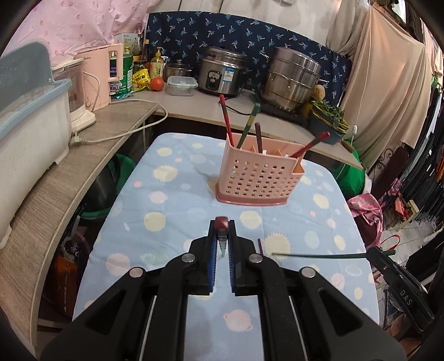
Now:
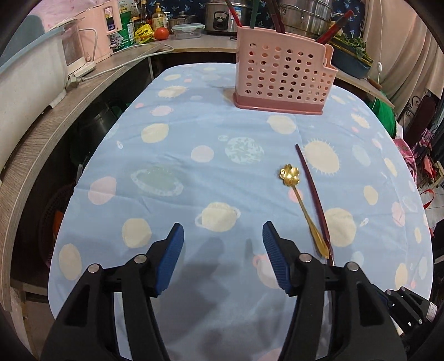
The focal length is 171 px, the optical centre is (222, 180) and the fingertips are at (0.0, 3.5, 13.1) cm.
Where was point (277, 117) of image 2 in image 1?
[247, 213]
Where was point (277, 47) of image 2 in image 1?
[256, 163]
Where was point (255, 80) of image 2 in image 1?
[235, 185]
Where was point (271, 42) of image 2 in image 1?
[252, 160]
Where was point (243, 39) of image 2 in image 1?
[230, 155]
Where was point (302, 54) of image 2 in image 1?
[275, 167]
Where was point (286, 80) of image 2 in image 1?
[259, 186]
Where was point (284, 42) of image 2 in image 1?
[262, 159]
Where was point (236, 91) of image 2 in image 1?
[218, 185]
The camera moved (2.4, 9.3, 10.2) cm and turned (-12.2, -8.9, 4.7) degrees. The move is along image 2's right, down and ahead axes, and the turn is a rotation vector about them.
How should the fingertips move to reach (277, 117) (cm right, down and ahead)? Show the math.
Same point in image 1: (247, 213)
Lens distortion: too large to triangulate
Depth by eye ≈ 26.8 cm
Right of the camera ≈ 9.4 cm
Down from the camera ≈ -10.8 cm
From the fingertips = (right, down, depth) - fingertips = (9.4, -10.8, 26.8) - (0.0, 3.5, 13.1) = (9.4, -14.3, 13.7) cm
Between the fingers? no
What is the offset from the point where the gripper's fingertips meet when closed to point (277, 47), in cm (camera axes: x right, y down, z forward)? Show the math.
Same point in image 1: (256, 163)
Lens distortion: too large to triangulate
Depth by eye ≈ 18.5 cm
Right of the camera ≈ 8.1 cm
Down from the camera ≈ -19.6 cm
From the fingertips = (right, down, depth) - fingertips = (8.1, -19.6, 18.5) - (0.0, 3.5, 13.1) = (8.1, -23.1, 5.4) cm
Between the fingers? no
